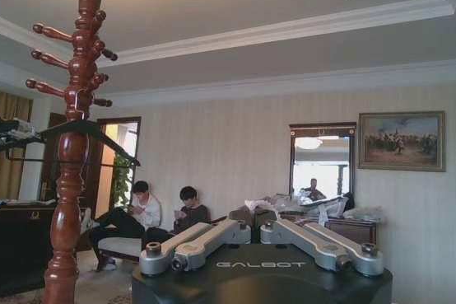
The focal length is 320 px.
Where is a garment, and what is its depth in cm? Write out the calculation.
Position in the image: (198, 213)
Endpoints: (175, 222), (207, 210)
Size in the image = √((207 − 175)² + (222 − 210)²) = 34 px
Actual size ≈ 42.1 cm
Depth = focal length × actual size / size in the image = 320 × 42.1 / 34 = 396.2 cm
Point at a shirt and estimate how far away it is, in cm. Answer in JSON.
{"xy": [149, 217], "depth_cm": 437.4}
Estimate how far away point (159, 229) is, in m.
4.328
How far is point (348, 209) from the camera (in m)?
3.304
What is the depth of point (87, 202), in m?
5.036
